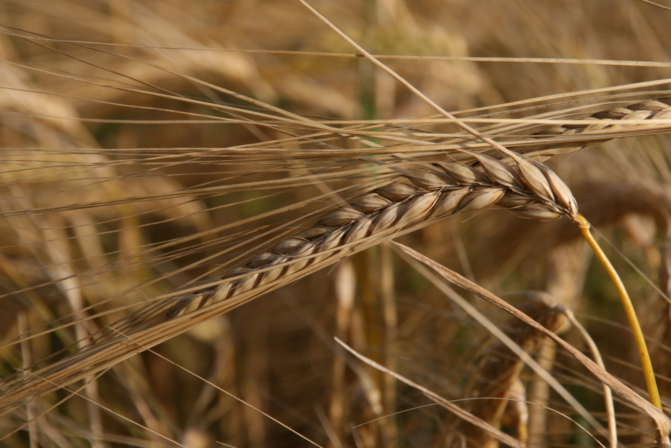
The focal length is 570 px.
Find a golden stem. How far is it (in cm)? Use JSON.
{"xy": [627, 310], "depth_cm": 10.2}
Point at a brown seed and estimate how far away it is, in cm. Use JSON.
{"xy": [461, 172], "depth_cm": 10.1}
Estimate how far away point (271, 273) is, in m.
0.100
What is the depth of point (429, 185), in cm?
10.1
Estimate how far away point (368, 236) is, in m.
0.101
